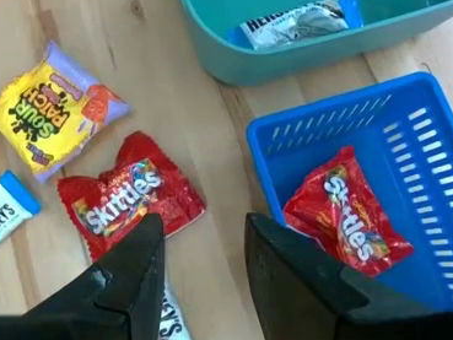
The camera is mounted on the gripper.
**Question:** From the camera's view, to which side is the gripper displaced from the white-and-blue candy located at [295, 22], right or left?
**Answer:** left

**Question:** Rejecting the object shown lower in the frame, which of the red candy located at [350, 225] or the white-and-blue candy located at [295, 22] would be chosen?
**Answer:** the white-and-blue candy

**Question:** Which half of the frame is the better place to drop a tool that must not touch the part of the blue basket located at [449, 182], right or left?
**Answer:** left

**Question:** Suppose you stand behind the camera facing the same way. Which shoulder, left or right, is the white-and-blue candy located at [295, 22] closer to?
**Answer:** right

